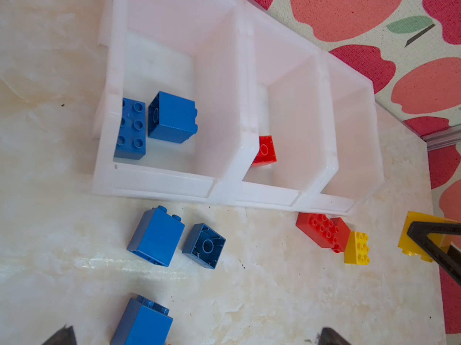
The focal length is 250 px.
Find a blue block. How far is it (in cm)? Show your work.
Location: (145, 323)
Opposite edges: (119, 323), (165, 340)
Size in pixels = sqrt((165 - 119)**2 + (340 - 323)**2) = 49 px
Actual size ~ 4.1 cm
Depth = focal length * actual size / size in pixels = 250 * 4.1 / 49 = 20.9 cm
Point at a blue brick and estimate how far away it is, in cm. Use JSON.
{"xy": [160, 229], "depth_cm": 21.3}
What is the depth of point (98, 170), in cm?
18.2
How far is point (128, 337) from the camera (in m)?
0.19
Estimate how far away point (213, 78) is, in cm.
25.5
